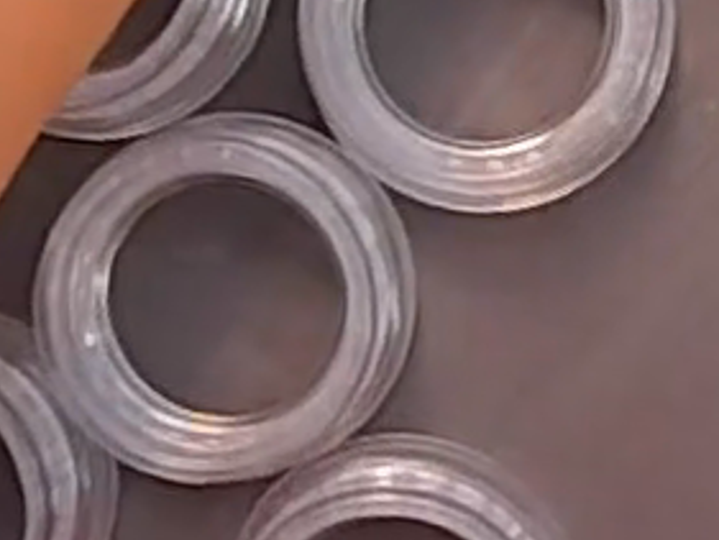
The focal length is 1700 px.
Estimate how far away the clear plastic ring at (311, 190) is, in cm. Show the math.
Edge pixels: (30, 305), (417, 302)
True size ≈ 7.2 cm
Apparent size = √((417 − 30)² + (305 − 302)²) = 387 px
Distance from the camera = focal length × true size / apparent size = 1700 × 7.2 / 387 = 31.6 cm
